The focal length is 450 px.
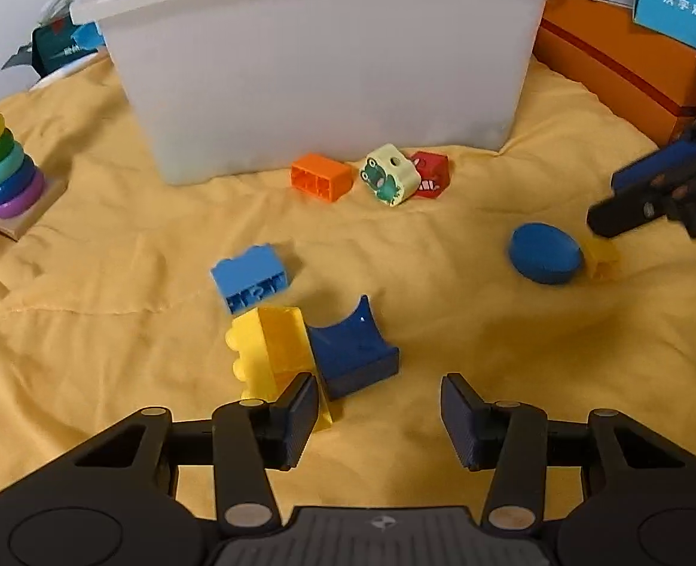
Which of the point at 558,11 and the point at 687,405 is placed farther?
the point at 558,11

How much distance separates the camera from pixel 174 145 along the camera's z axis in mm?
244

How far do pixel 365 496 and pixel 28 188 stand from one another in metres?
0.297

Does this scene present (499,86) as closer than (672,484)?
No

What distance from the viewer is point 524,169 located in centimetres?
25.3

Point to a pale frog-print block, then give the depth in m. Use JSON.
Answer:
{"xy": [390, 175], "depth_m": 0.231}

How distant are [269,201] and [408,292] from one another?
92 mm

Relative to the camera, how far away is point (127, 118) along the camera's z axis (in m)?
0.319

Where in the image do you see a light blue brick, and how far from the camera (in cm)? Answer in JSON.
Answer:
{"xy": [251, 280], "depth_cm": 19.4}

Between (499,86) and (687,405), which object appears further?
(499,86)

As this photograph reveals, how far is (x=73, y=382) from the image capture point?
174mm

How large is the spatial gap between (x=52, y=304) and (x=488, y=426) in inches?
8.58

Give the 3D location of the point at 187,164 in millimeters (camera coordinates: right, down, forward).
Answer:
(-99, -72, 256)

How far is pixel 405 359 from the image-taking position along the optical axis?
18.0 cm

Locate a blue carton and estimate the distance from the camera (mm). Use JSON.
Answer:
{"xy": [693, 11], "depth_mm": 200}

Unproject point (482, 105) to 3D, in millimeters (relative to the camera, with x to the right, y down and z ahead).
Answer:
(79, -106, 243)

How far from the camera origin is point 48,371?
17.6cm

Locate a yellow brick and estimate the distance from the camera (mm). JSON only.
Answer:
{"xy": [272, 349], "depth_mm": 144}

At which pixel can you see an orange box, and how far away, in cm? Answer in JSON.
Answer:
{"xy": [613, 67], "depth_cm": 29.6}

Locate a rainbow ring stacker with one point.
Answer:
(3, 157)

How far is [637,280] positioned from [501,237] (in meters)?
0.077

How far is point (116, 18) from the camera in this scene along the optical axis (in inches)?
6.68

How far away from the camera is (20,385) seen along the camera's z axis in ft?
0.545
